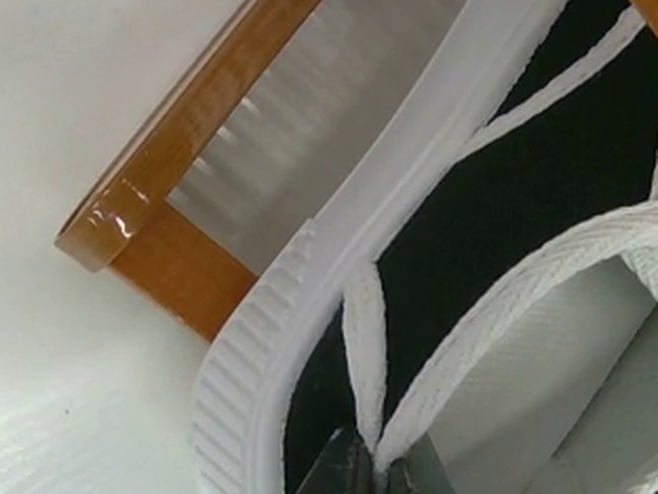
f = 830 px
is the surface at (43, 121) further away than 14 centimetres from cam
yes
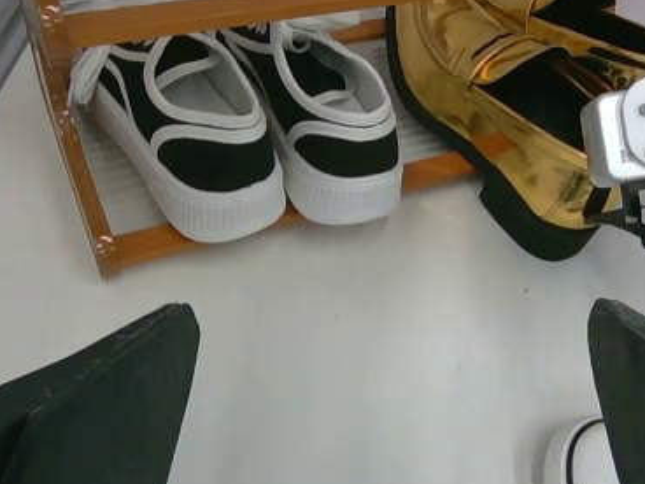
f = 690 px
is the surface at (300, 369) further away than 20 centimetres from cam
yes
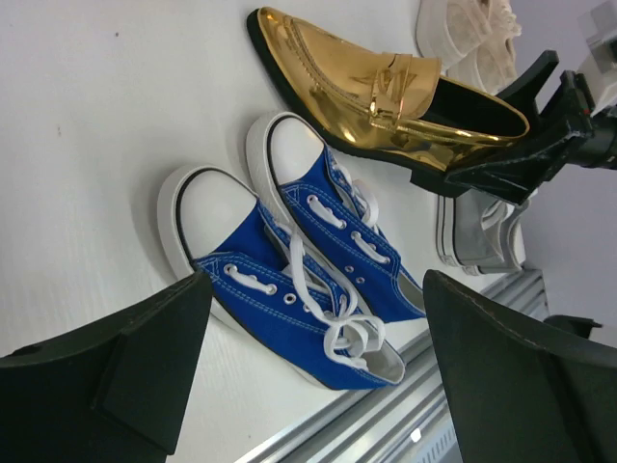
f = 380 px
is the surface at (537, 214) further away than 200 centimetres from cam
no
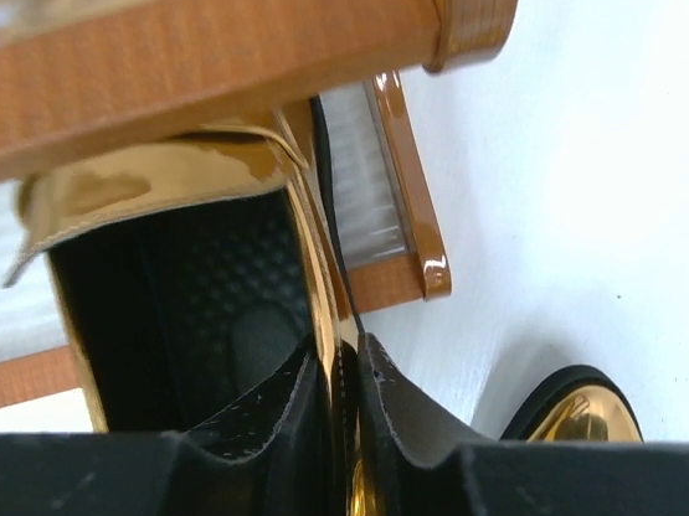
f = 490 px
is the surface at (184, 288) further away than 10 centimetres from cam
yes
